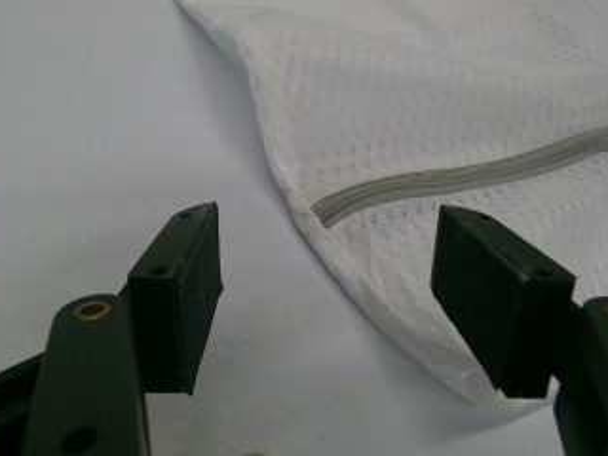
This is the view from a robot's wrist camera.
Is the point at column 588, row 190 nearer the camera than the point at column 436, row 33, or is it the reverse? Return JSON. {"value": "point at column 588, row 190"}
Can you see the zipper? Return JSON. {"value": true}
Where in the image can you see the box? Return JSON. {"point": null}
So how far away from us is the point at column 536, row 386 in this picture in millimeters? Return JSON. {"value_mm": 79}
